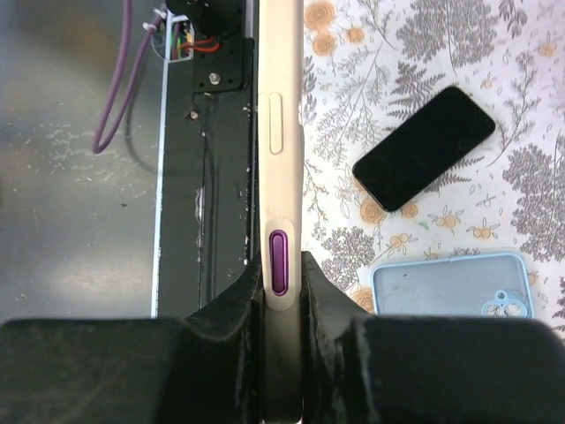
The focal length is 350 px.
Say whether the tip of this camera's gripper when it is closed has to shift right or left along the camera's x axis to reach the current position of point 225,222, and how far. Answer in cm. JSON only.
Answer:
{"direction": "left", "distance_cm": 7.3}

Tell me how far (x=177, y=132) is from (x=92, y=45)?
21.3cm

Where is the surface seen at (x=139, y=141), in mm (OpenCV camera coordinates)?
(-200, -101, 472)

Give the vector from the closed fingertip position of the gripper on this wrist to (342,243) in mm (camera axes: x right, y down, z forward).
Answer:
(67, 12, 245)

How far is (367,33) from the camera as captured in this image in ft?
1.354

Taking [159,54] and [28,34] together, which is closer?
[159,54]

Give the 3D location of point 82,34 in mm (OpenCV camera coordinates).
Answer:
(-309, -276, 518)

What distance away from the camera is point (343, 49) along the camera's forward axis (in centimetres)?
41.8

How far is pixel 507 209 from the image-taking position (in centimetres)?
35.7

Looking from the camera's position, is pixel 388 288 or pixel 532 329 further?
pixel 388 288

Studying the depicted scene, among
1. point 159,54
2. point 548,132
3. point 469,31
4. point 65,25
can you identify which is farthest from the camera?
point 65,25

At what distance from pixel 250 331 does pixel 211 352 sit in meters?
0.023

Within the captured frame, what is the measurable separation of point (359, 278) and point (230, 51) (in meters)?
0.327

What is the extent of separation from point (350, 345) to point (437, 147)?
381 mm

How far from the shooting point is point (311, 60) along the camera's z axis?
0.426 m

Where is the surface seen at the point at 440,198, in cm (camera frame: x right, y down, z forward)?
(16.8, -1.9, 37.4)

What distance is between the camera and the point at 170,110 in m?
0.463

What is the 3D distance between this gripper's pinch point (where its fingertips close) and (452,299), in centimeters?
28.2

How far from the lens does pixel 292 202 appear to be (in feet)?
0.333

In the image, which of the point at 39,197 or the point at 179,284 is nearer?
the point at 179,284

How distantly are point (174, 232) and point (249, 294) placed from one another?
1.227ft

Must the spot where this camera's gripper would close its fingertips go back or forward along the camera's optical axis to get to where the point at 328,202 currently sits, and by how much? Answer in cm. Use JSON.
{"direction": "forward", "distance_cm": 25.3}

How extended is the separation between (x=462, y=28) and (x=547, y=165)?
0.585 ft

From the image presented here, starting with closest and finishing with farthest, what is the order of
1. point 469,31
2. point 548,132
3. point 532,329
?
1. point 532,329
2. point 548,132
3. point 469,31

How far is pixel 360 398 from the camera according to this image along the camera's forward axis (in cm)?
3.6

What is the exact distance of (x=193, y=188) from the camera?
0.444 m

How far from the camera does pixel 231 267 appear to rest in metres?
0.423
